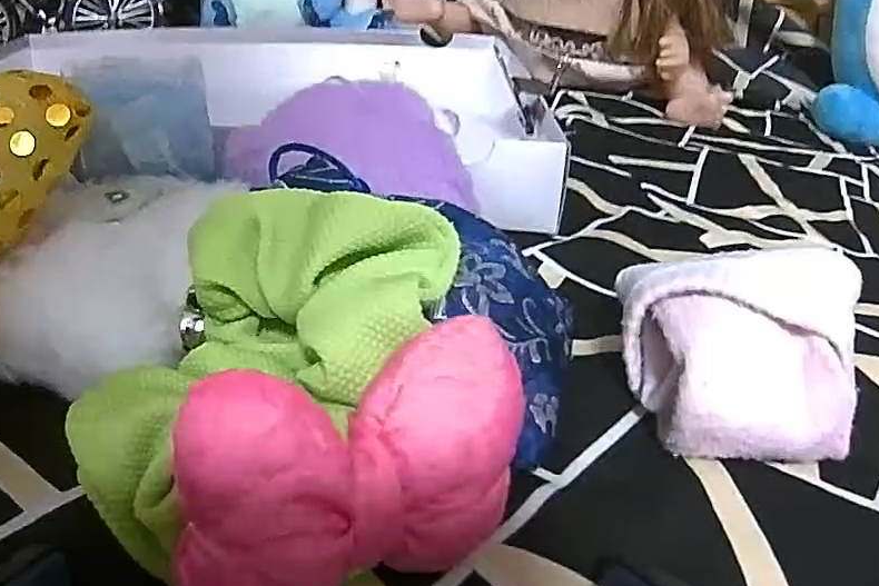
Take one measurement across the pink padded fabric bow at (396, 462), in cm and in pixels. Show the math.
Real span: about 5.9 cm
Endpoints: (183, 513), (518, 434)
Span in pixels = sqrt((518 - 183)^2 + (513 - 434)^2) = 344 px
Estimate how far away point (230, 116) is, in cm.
41.2
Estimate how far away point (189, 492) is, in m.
0.129
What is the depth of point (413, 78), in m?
0.478
